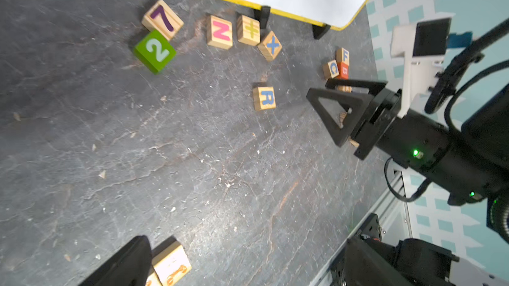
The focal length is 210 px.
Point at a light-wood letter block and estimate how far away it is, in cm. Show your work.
Location: (159, 19)
Edges: (154, 29), (173, 11)
Size in the image = √((173 − 154)² + (29 − 11)²) = 26 px
True size ≈ 2.9 cm
Depth = focal length × true size / size in the image = 210 × 2.9 / 26 = 23.4 cm
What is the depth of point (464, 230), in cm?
55.4
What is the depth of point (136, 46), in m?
0.199
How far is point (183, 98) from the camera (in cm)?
23.9
